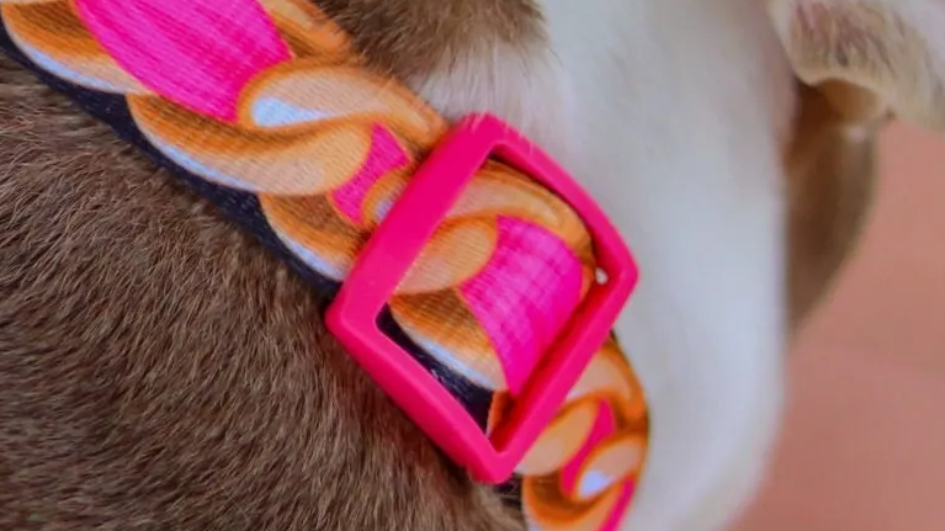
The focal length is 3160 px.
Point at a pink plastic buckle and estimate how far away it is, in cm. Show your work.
Position in the image: (403, 254)
Opposite edges: (473, 476), (482, 116)
Span in pixels = sqrt((482 - 473)**2 + (476 - 116)**2) = 360 px
Actual span ~ 4.0 cm
Depth = focal length * actual span / span in pixels = 3160 * 4.0 / 360 = 35.1 cm
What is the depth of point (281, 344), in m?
0.345
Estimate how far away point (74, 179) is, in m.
0.346
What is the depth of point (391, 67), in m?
0.361
